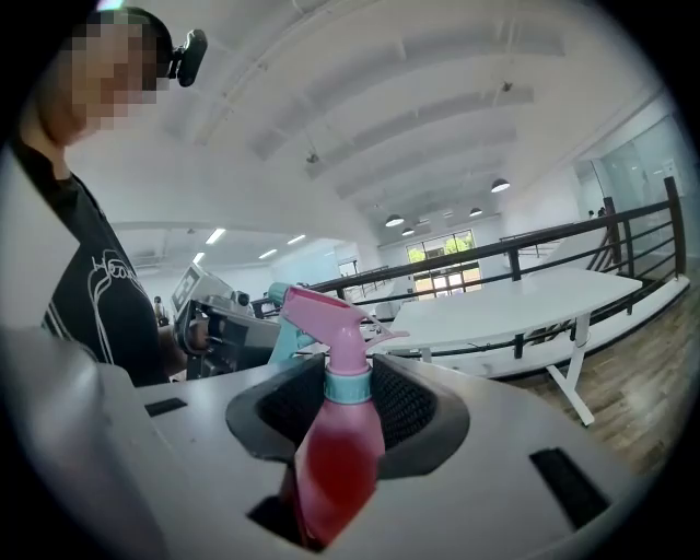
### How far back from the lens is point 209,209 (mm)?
Roughly 2252 millimetres.

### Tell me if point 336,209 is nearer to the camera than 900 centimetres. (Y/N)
Y.

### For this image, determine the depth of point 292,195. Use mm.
Roughly 3826 millimetres.

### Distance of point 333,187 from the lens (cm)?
Roughly 507.4 centimetres.

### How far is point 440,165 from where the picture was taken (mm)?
Roughly 4324 millimetres.

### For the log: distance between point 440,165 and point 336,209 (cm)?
Roughly 374.7 centimetres.

